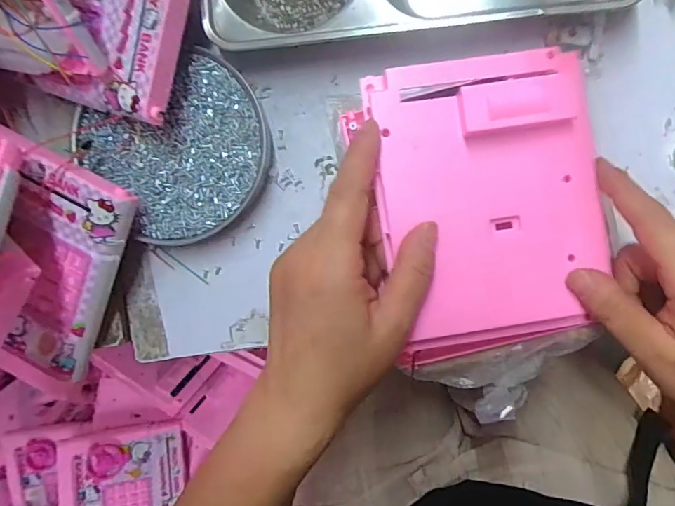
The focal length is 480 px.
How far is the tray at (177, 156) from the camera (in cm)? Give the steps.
Opposite edges: (78, 165), (243, 76)
Physical size ≈ 13.2 cm
Apparent size = sqrt((243 - 78)^2 + (165 - 76)^2) = 187 px
Distance from the camera = focal length * physical size / apparent size = 480 * 13.2 / 187 = 33.9 cm
